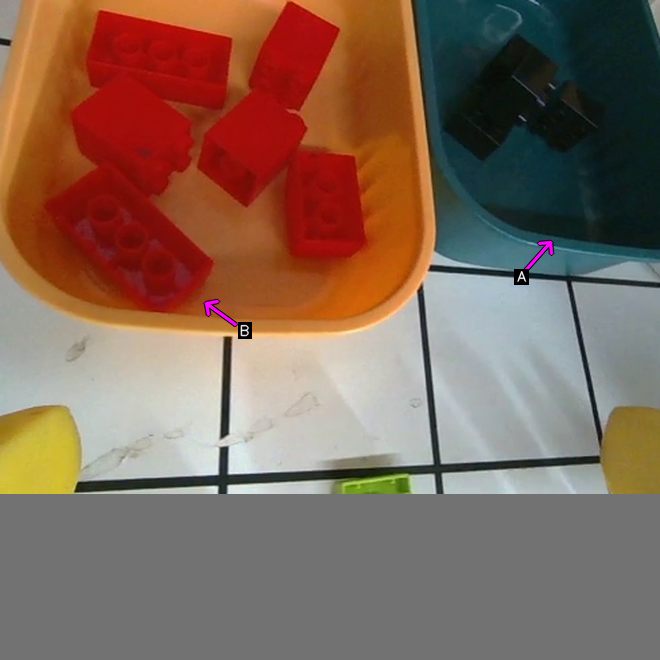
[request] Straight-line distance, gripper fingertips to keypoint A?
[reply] About 17.2 cm from keypoint A.
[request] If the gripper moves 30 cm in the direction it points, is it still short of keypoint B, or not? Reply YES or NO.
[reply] NO
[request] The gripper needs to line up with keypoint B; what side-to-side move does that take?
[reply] About 5.8 cm to the left.
